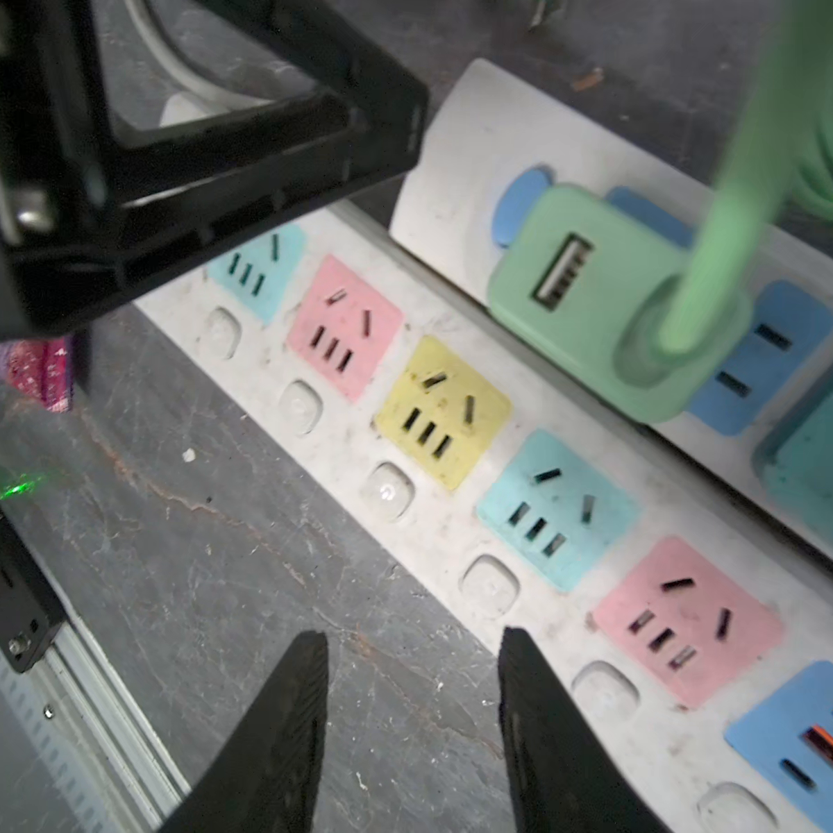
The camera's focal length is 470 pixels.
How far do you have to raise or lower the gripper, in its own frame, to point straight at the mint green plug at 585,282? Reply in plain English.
The gripper's vertical error to the mint green plug at 585,282, expressed in its own frame, is 6.9 centimetres up.
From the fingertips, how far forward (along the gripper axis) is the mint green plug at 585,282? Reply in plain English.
Depth-wise, along the approach, the mint green plug at 585,282 lies in front of the fingers by 1.9 centimetres.
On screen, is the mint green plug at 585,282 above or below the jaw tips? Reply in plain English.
The mint green plug at 585,282 appears above the jaw tips in the photo.
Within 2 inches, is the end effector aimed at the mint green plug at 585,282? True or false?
False.
